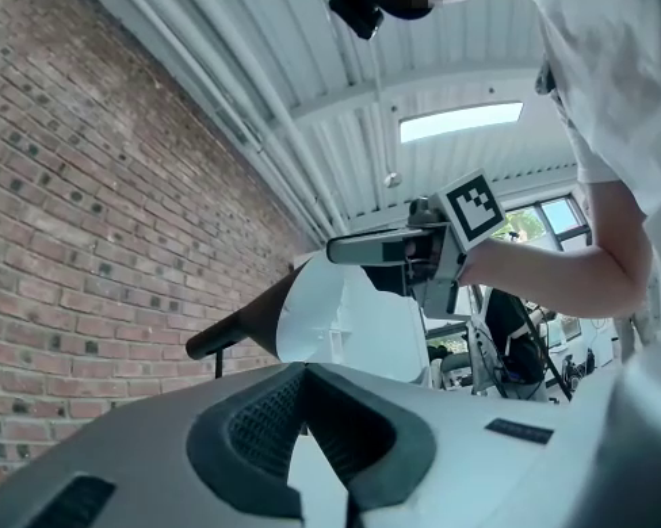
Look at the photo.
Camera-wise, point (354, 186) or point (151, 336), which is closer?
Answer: point (151, 336)
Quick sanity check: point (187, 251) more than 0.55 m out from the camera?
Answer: yes
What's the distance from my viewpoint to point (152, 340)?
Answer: 0.51 m
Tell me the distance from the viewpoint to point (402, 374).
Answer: 2.25 m
